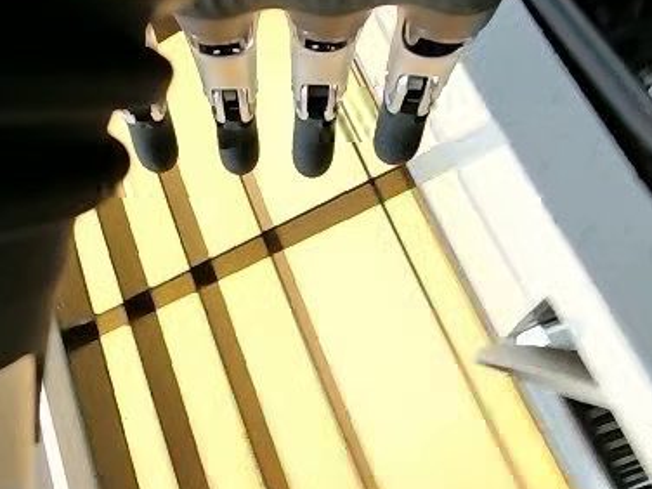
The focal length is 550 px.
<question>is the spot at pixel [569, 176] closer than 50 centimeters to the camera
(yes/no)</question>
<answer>yes</answer>
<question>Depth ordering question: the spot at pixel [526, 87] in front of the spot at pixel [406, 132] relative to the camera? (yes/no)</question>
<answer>no</answer>
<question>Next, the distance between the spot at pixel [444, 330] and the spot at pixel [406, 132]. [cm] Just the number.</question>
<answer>66.8</answer>
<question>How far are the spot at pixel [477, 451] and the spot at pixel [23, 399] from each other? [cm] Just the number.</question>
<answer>77.2</answer>
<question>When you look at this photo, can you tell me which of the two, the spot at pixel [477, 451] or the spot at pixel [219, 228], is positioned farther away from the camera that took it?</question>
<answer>spot at pixel [219, 228]</answer>
